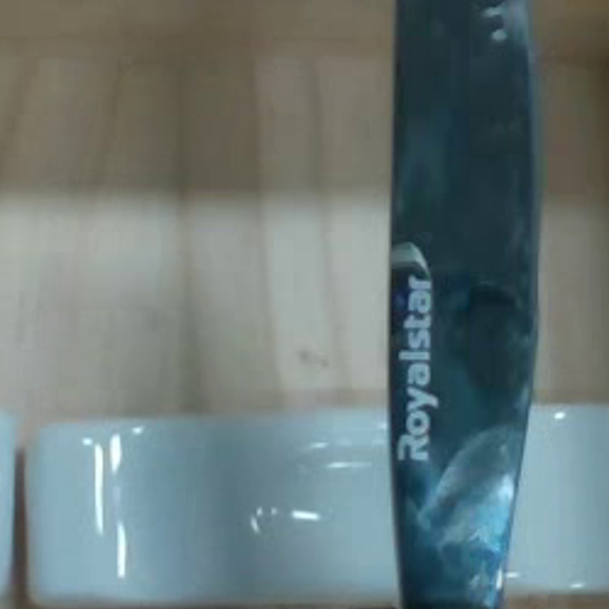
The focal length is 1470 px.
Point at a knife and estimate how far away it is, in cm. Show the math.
Position in the image: (465, 116)
Opposite edges: (392, 239), (536, 239)
Apparent size = 536 − 392 = 144 px
True size ≈ 1.6 cm
Distance from the camera = focal length × true size ÷ apparent size = 1470 × 1.6 ÷ 144 = 16.3 cm
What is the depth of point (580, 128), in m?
0.286
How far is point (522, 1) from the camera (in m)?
0.168
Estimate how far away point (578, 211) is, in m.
0.282
